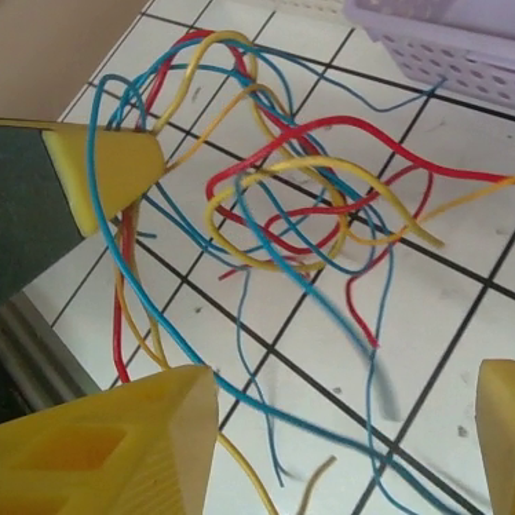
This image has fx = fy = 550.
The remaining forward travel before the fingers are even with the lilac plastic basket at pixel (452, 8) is thirty-five centimetres.
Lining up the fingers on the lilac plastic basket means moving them eight centimetres to the right and one centimetre up.
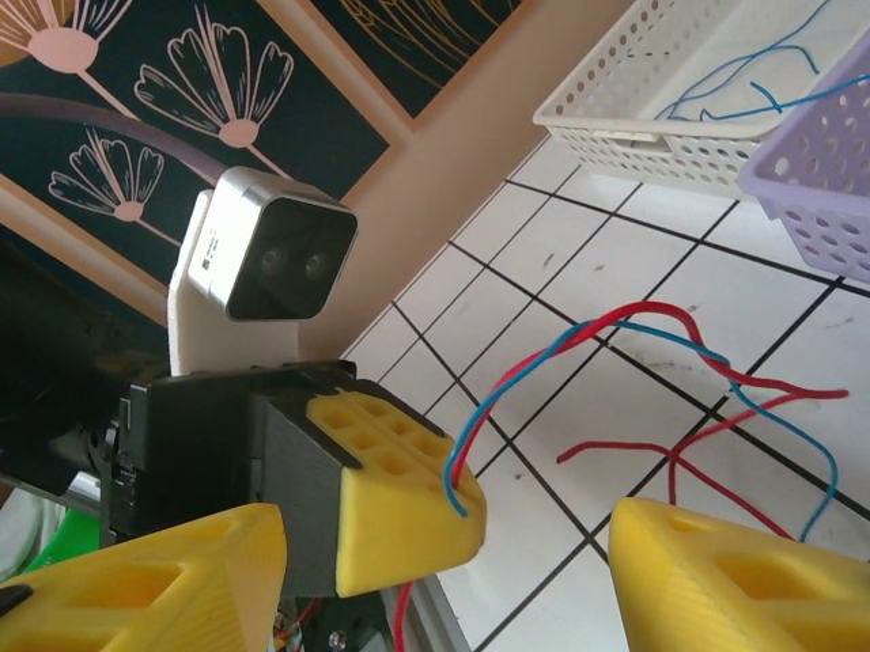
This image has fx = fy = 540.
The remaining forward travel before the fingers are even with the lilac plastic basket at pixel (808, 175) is twenty-three centimetres.
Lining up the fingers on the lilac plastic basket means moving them twenty centimetres to the right and two centimetres up.
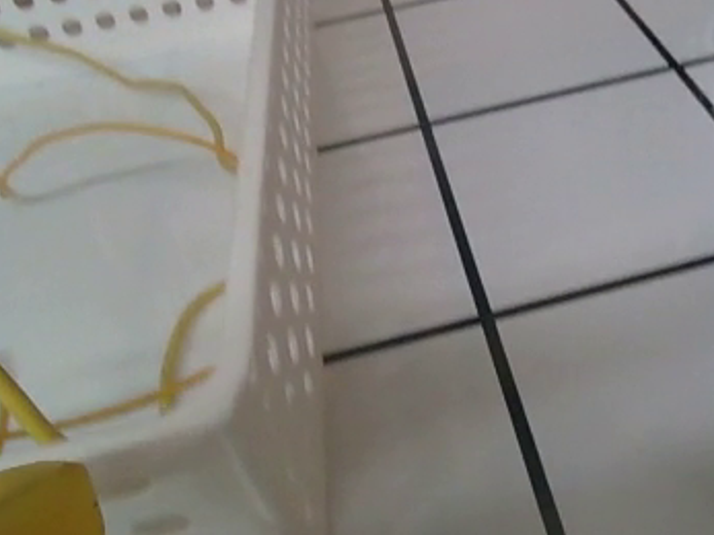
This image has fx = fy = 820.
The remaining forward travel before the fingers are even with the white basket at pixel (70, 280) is fifteen centimetres.
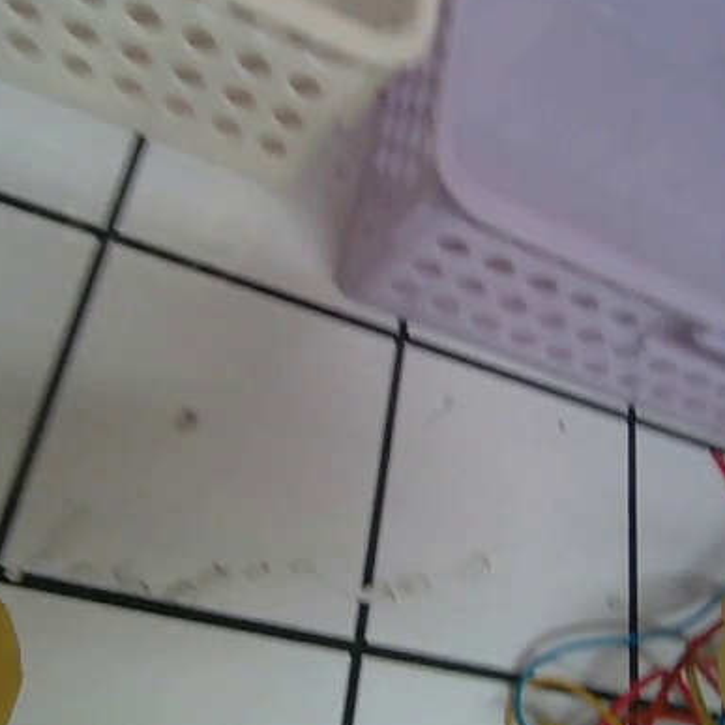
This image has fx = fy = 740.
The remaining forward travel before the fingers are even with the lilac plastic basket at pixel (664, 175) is twenty-seven centimetres.
